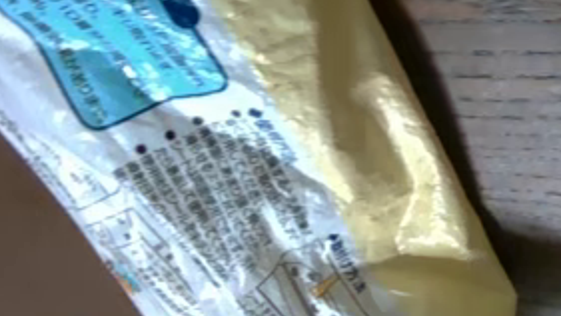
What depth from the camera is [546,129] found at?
0.140 metres

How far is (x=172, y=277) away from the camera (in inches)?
6.62

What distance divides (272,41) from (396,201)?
0.053 metres

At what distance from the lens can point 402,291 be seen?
165mm

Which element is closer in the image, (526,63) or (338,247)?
(526,63)

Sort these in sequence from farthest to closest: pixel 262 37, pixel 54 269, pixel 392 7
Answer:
pixel 54 269 > pixel 392 7 > pixel 262 37

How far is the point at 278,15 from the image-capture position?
12.4 cm

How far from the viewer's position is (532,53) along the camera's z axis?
133 mm

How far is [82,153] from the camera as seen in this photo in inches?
5.75

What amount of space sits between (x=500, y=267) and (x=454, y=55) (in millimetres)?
59

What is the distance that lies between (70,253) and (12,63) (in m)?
0.148

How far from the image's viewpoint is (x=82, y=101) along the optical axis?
13.8 cm

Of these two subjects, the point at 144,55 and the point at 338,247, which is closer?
the point at 144,55

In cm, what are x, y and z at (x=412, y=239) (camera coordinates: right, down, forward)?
(3.4, 2.1, 16.3)

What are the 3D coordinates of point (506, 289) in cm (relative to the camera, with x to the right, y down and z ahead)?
(5.9, 3.4, 16.3)

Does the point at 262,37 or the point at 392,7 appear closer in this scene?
the point at 262,37

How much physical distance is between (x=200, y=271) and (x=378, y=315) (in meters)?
0.045

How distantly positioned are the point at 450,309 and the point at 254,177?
0.060 metres

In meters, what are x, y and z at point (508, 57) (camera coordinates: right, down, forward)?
(0.050, -0.022, 0.136)

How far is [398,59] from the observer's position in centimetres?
15.1

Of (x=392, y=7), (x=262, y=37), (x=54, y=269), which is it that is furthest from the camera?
(x=54, y=269)

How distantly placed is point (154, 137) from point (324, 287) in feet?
0.185

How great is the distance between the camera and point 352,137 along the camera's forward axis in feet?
0.463
